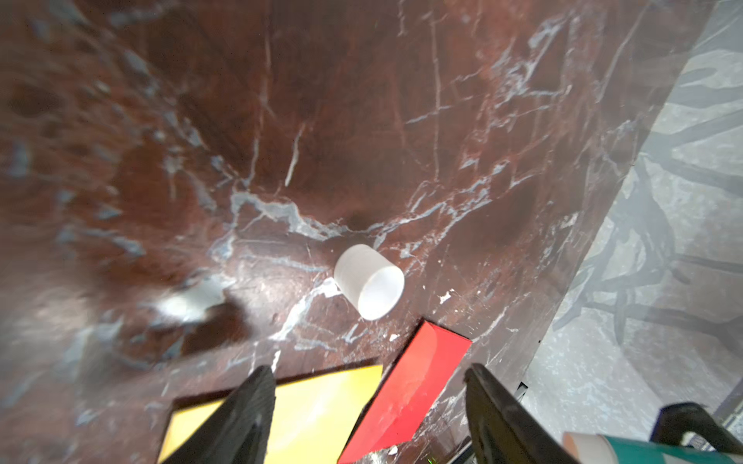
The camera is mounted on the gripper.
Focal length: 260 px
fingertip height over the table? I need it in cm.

3.9 centimeters

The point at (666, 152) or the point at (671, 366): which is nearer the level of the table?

the point at (666, 152)

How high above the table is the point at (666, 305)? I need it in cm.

11.3 centimeters

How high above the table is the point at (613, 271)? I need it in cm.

3.4 centimeters

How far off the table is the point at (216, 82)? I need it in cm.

0.0 centimeters

